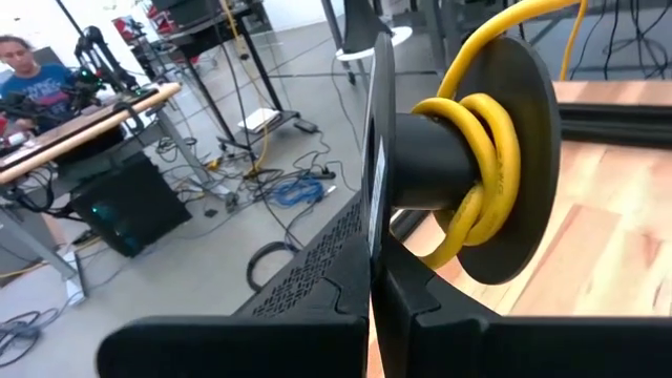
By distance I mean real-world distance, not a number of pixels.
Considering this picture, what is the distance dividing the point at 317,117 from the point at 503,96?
2.879m

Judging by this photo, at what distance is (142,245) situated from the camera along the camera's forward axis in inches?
83.49

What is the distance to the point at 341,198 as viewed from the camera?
1851 millimetres

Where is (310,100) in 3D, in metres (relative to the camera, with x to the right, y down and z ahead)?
(-0.278, -0.897, 3.315)

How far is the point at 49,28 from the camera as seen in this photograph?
250.5 cm

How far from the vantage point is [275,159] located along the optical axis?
2.520 meters

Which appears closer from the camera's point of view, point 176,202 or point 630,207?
point 630,207

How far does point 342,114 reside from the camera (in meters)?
2.774

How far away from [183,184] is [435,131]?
2660 millimetres

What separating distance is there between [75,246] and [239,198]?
1.383 m

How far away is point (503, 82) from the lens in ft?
0.347

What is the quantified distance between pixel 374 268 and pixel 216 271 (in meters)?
1.799

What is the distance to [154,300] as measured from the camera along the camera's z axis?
1.705m

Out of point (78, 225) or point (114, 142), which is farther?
point (78, 225)

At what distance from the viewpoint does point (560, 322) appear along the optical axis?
0.115 ft

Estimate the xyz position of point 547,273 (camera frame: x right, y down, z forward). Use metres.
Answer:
(0.199, 0.077, 0.321)

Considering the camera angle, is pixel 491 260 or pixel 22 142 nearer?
pixel 491 260

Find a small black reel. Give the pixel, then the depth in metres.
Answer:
[461, 167], 0.103 metres
